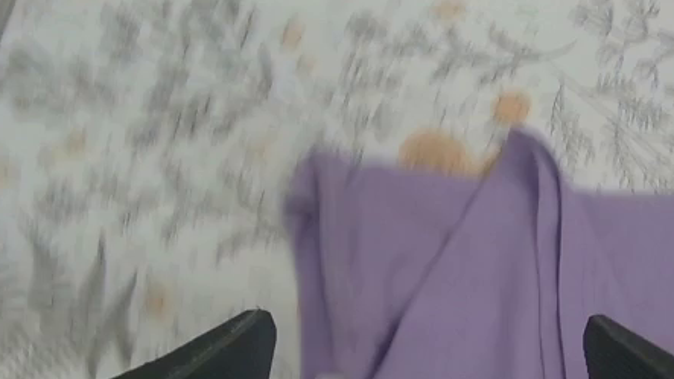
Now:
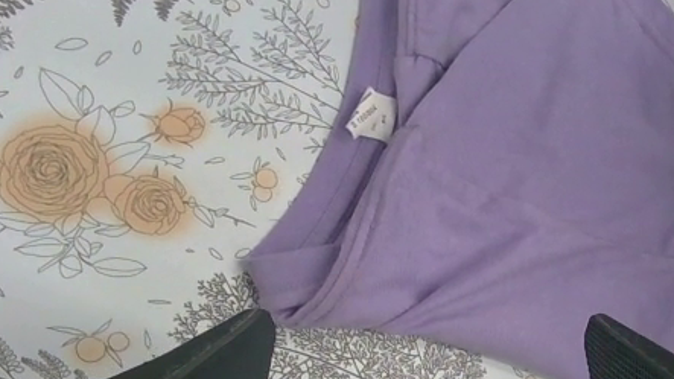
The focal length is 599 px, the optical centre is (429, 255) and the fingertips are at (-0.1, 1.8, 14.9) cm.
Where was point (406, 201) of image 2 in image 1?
out of view
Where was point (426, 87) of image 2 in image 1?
[372, 368]
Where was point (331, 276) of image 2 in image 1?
out of view
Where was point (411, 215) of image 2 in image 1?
out of view
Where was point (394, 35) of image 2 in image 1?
[330, 327]
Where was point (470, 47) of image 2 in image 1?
[415, 305]
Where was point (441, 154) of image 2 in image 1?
out of view
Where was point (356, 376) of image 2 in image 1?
out of view
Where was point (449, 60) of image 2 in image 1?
[393, 326]
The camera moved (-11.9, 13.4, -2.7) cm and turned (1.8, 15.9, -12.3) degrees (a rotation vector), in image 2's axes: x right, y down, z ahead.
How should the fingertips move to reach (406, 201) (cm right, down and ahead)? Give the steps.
Match in image 1: out of view, so can't triangulate
Depth ≈ 29.8 cm
Right of the camera = (x − centre x) × depth / focal length = (406 − 429) × 29.8 / 599 = -1.1 cm
Down from the camera = (y − centre y) × depth / focal length = (201 − 255) × 29.8 / 599 = -2.7 cm
From the fingertips = (right, down, depth) − fingertips = (-1.1, -2.7, 29.8) − (-0.1, 1.8, 14.9) = (-1.0, -4.5, 14.9) cm
Between the fingers? no
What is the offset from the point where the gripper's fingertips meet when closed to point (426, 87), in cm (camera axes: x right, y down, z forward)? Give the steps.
Match in image 1: (372, 368)
Lens distortion: small
Without the rotation = (372, 368) rotated by (-1.8, -15.9, 12.3) degrees = (168, 362)
Shift in y = 362 − 87 = 275 px
Pixels from centre = 362 − 255 = 107 px
Depth = (focal length × move down − pixels from centre × move ahead) / shift = (599 × 13.4 − 107 × (-2.7)) / 275 = (8026.6 − (-288.9)) / 275 = 8315.5 / 275 = 30.2 cm
Right of the camera = (x − centre x) × depth / focal length = (426 − 429) × 30.2 / 599 = -0.2 cm
Down from the camera = (y − centre y) × depth / focal length = (87 − 255) × 30.2 / 599 = -8.5 cm
From the fingertips = (right, down, depth) − fingertips = (-0.2, -8.5, 30.2) − (-0.1, 1.8, 14.9) = (-0.1, -10.3, 15.3) cm
Between the fingers? no
